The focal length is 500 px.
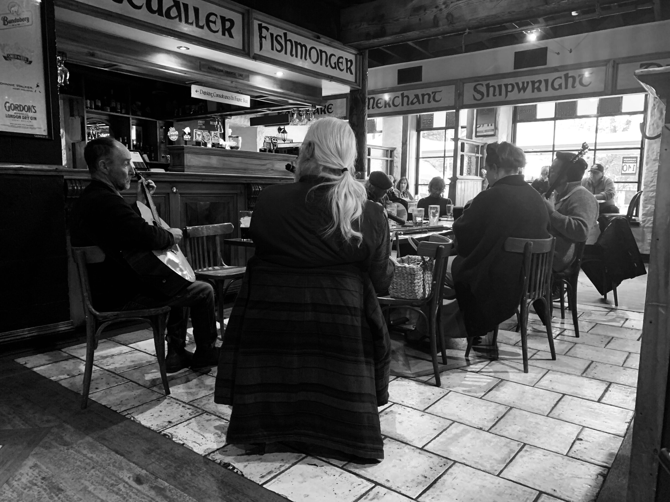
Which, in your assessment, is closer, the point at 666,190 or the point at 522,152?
the point at 666,190

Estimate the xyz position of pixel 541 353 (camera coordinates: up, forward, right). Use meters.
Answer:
(-0.70, 3.45, 1.43)

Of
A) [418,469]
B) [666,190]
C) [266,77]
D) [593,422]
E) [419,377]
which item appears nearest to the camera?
[666,190]

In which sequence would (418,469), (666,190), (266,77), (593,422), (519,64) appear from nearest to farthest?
(666,190) < (418,469) < (593,422) < (266,77) < (519,64)

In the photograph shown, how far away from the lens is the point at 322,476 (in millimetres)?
1915

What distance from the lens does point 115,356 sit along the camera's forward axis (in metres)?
3.28

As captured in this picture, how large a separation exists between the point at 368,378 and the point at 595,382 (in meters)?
1.67

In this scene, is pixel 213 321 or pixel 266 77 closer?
pixel 213 321

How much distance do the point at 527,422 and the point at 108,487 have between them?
72.4 inches

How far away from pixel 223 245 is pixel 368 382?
118 inches

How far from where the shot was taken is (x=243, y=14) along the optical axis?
15.3 ft

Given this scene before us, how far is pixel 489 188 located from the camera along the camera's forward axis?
317 centimetres

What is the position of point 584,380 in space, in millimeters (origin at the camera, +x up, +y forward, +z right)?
(-762, 2957, 1477)

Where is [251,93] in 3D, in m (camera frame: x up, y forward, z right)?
(2.16, 6.89, -1.15)

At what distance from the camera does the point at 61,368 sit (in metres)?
3.05

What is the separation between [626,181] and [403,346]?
9.09 metres

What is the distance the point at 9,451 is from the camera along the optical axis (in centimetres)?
207

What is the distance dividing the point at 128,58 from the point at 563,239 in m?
4.59

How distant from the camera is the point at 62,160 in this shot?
346cm

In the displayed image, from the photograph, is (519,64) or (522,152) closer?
(522,152)

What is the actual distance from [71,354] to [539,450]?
113 inches

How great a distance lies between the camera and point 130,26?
12.7 feet

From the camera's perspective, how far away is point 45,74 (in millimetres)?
3264
